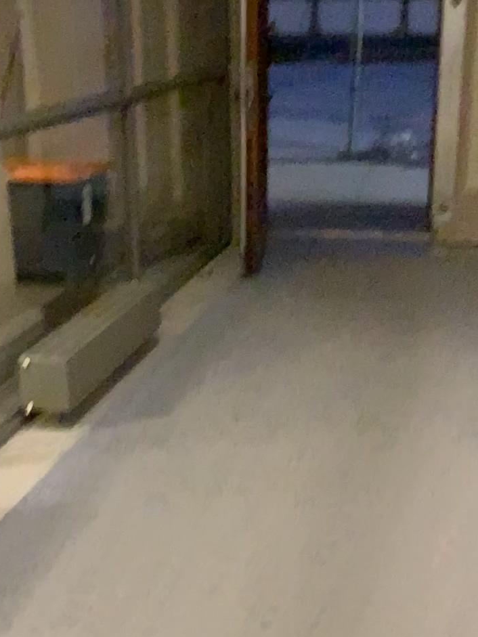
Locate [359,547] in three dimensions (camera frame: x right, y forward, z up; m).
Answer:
(0.34, 3.02, -0.65)

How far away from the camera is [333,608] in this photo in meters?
2.72

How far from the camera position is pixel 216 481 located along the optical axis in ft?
11.2

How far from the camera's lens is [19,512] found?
10.6 ft

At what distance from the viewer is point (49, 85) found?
4.87 metres

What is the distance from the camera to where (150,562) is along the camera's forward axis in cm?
293

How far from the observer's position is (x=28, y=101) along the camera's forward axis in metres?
4.78

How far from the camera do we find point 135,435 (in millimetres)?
3777

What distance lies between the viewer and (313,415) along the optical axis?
3.94 metres

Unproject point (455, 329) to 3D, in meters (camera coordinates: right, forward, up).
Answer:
(0.97, 4.87, -0.05)

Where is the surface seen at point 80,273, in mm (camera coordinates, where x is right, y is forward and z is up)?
(-730, 4938, 206)

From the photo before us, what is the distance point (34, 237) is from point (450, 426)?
207cm

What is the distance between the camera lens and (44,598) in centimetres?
275
